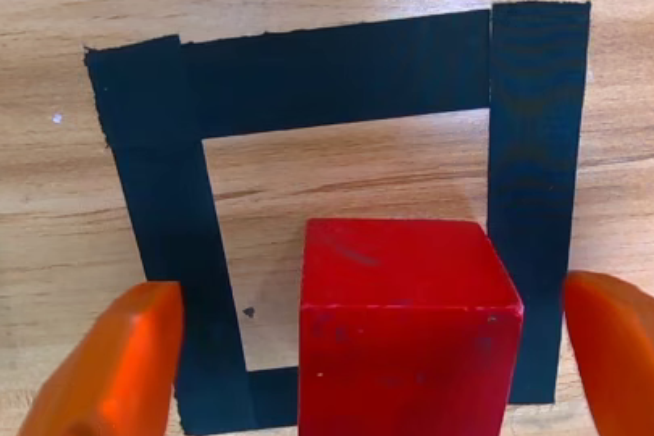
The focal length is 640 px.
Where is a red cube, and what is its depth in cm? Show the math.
Pixel: (404, 327)
Edge pixels: (298, 342), (516, 346)
Apparent span = √((516 - 298)² + (346 - 342)²) = 218 px
Physical span ≈ 3.8 cm
Distance from the camera = focal length · physical span / apparent span = 640 · 3.8 / 218 = 11.2 cm
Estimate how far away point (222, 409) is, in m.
0.172
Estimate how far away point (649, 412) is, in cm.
9.8
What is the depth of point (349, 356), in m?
0.112
